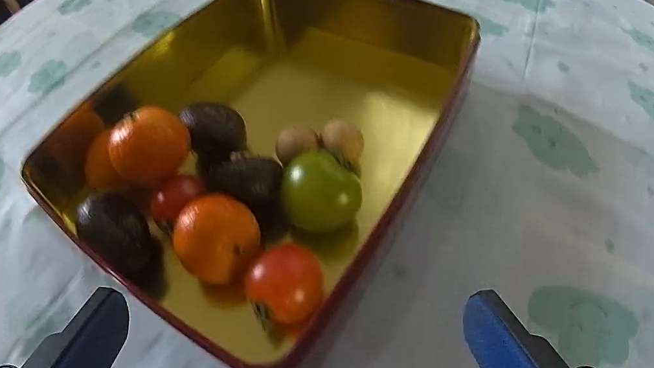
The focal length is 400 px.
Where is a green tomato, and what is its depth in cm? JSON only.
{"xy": [319, 190], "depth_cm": 17.8}
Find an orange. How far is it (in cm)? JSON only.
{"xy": [215, 231], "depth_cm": 16.3}
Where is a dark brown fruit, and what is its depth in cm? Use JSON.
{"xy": [114, 228], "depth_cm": 16.7}
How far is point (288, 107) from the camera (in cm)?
25.3
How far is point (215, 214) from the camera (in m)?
0.17
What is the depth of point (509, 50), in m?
0.28
